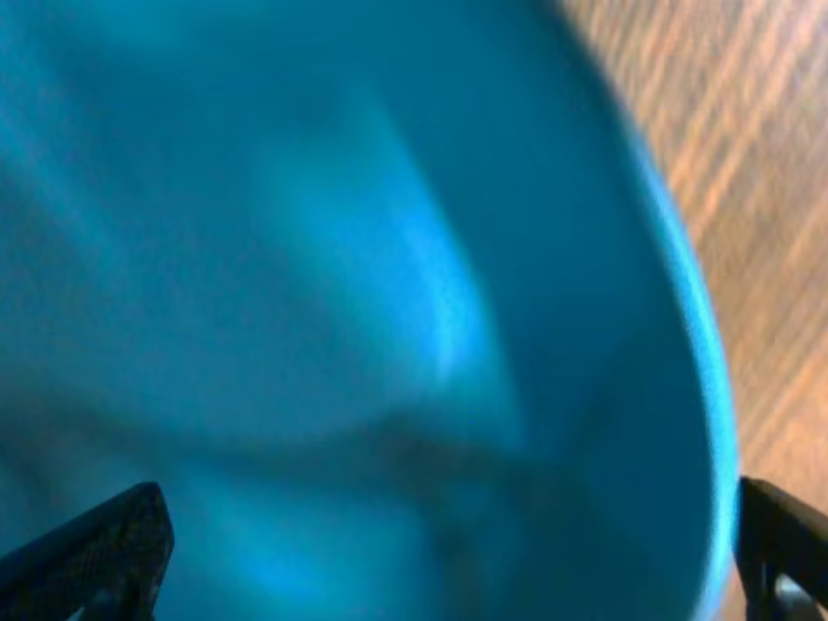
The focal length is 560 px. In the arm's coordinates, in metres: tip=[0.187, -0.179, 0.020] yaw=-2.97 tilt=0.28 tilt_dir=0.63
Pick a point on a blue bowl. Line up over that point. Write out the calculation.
Blue bowl: at (292, 226)
Spot straight below the gripper: (470, 412)
Offset right in the picture ≈ -0.035 m
Offset up in the picture ≈ 0.038 m
Picture right, in the arm's axes = (cos(yaw), sin(yaw)) = (cos(-2.97), sin(-2.97)) = (-0.985, -0.171)
Picture up, in the arm's axes = (-sin(yaw), cos(yaw)) = (0.171, -0.985)
Move = offset right × picture right + offset up × picture up = -0.035 × (-0.985, -0.171) + 0.038 × (0.171, -0.985) = (0.041, -0.031) m
Target = tip + move = (0.187, -0.179) + (0.041, -0.031) = (0.228, -0.210) m
Distance to move = √(0.041² + (-0.031)²) = 0.051 m
Lined up before moving (within 0.02 m)? 0.051 ≥ 0.02, so no
